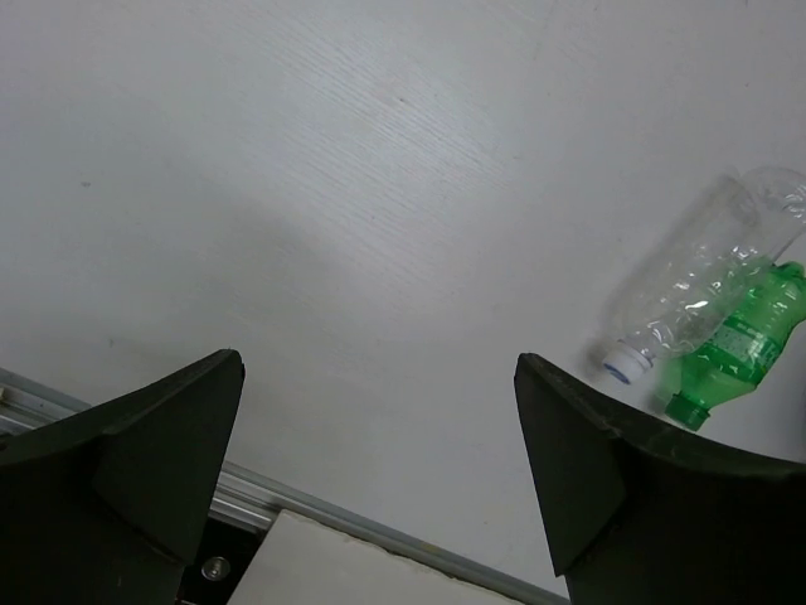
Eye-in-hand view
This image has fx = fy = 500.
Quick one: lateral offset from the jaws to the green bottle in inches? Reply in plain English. My estimate is 11 in to the right.
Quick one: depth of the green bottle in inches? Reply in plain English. It's 16 in away.
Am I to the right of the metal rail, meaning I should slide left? Yes.
